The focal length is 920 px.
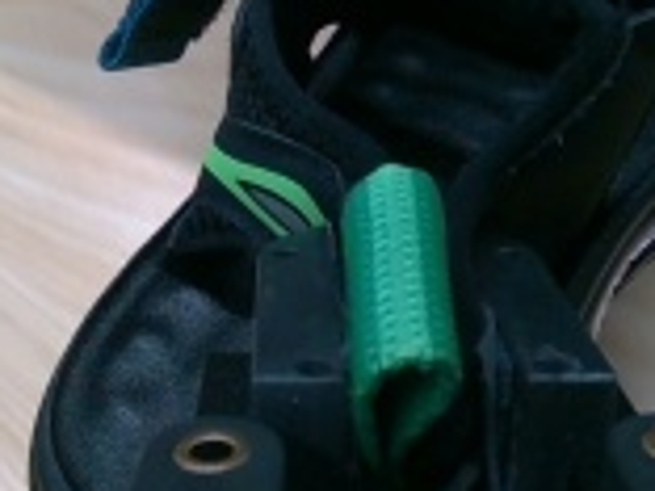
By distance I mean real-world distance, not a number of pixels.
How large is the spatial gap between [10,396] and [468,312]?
18.2cm

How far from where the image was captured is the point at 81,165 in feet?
0.904

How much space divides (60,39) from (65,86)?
23mm

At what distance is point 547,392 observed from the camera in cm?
7.2

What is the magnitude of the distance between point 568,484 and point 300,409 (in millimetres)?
22

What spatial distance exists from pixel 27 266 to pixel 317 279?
0.189 meters

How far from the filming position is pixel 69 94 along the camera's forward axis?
0.293 meters

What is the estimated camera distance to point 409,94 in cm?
14.5

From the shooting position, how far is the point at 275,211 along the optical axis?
0.385 ft

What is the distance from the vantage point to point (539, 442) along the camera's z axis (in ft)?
0.239

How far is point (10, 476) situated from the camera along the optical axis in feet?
0.735

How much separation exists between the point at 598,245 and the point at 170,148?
0.584ft

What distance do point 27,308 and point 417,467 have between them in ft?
0.630

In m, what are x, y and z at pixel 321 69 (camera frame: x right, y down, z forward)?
(-0.001, -0.030, 0.157)

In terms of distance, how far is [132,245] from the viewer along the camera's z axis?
0.838ft

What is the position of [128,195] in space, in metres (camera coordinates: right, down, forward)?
(-0.058, -0.015, 0.266)

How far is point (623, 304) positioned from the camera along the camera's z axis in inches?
8.61

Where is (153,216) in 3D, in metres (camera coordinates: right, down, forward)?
(-0.050, -0.008, 0.259)
